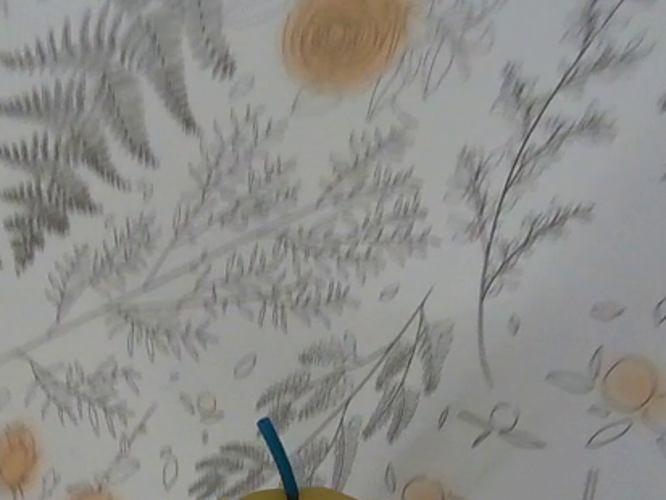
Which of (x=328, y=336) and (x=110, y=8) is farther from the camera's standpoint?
(x=110, y=8)

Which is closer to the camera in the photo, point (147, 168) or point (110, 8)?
point (147, 168)

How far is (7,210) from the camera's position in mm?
223

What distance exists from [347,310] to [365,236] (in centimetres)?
2.2

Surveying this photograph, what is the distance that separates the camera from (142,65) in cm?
21.9

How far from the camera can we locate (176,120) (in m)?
0.21

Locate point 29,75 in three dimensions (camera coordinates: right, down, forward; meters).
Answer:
(-0.116, -0.067, 0.234)

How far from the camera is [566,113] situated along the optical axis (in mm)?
174

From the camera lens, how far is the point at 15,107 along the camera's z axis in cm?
23.3

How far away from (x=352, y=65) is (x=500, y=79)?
0.04 meters

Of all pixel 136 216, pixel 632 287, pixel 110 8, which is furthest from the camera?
pixel 110 8

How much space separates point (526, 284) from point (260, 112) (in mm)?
97

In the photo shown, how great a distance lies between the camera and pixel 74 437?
193 mm

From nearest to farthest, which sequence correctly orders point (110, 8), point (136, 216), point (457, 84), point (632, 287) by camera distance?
point (632, 287), point (457, 84), point (136, 216), point (110, 8)

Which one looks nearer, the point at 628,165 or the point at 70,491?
the point at 628,165

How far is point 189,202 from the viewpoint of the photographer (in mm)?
201

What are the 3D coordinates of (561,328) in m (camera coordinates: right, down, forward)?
(0.057, 0.020, 0.162)

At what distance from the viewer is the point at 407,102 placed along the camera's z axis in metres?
0.19

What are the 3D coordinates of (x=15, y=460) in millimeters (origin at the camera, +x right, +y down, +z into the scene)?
(-105, 70, 197)

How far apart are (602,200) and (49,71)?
19.5 centimetres

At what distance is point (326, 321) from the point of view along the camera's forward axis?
0.588 feet

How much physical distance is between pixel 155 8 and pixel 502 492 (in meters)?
0.19
